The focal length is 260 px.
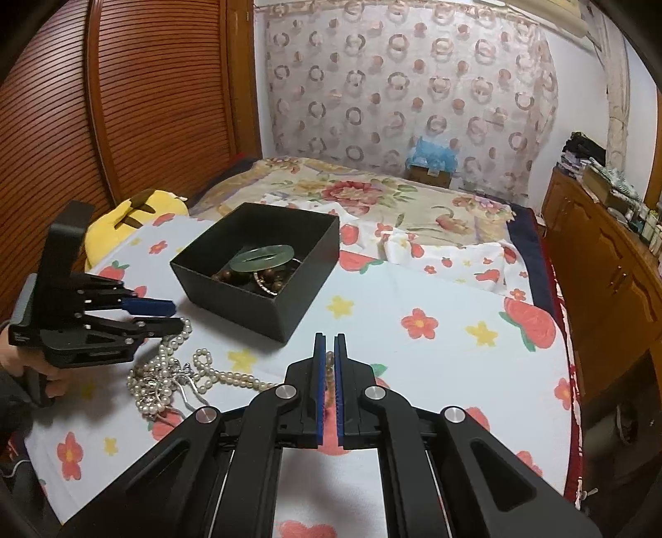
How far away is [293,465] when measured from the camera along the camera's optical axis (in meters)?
0.137

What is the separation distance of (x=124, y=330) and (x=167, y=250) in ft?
0.705

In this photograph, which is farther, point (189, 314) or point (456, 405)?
point (189, 314)

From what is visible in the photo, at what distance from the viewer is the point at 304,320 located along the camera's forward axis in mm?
232

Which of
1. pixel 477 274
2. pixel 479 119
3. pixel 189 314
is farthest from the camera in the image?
pixel 479 119

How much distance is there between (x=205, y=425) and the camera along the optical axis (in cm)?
6.0

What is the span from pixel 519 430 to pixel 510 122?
6.477 feet

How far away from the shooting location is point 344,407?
7.5 centimetres

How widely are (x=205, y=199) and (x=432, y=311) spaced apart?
1028 mm

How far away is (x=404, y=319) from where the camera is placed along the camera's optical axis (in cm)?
22.9

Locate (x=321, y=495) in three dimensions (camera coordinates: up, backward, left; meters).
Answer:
(-0.141, -0.121, 0.005)

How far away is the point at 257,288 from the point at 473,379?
22.4 centimetres

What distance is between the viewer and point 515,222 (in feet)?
3.009

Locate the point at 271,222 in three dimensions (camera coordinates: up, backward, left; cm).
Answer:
(6.7, -29.1, 6.9)

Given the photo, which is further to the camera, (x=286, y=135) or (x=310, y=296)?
(x=286, y=135)

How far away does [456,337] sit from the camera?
0.210 meters

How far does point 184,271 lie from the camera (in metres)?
0.204
